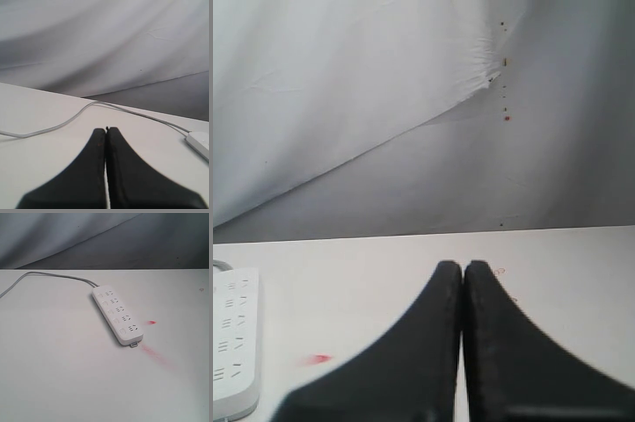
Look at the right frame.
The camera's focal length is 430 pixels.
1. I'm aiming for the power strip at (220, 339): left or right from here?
The answer is left.
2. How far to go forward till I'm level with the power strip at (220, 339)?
26.8 centimeters in the pointing direction.
